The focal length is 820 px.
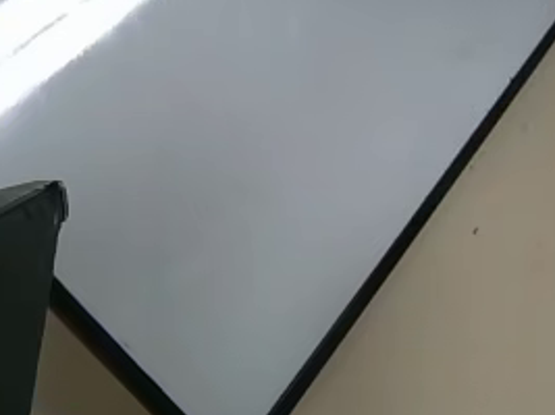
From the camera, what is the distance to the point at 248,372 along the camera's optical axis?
20.2cm

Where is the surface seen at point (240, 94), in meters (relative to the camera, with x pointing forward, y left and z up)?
(0.215, 0.010, 0.030)

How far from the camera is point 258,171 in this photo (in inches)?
8.41

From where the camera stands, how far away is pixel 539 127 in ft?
0.838

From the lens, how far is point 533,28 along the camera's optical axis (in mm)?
275

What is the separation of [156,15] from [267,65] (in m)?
0.033

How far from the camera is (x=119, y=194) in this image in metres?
0.193

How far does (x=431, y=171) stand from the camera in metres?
0.241

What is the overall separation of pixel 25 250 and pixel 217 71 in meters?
0.129

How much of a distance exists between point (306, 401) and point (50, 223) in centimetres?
11.9

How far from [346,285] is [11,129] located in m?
0.094

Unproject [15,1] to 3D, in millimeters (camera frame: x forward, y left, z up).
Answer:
(186, 61, 48)

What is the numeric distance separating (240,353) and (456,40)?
0.122m

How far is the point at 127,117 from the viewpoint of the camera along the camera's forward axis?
0.647 ft

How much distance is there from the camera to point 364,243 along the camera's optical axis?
0.225m

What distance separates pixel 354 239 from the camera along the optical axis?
0.224 meters

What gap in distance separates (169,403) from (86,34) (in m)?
0.089

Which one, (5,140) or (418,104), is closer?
(5,140)

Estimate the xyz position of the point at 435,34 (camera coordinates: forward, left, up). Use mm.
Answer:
(253, -49, 54)
